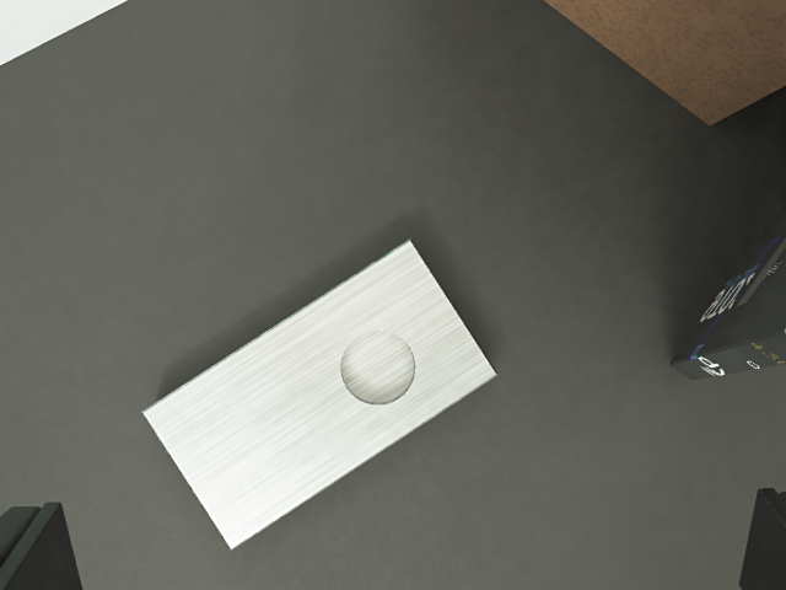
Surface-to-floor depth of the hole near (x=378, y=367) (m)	0.005
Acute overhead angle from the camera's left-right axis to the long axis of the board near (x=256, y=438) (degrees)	33
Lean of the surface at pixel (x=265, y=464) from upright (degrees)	90
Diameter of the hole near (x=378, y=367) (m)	0.018
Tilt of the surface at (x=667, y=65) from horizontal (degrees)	90
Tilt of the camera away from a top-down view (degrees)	3
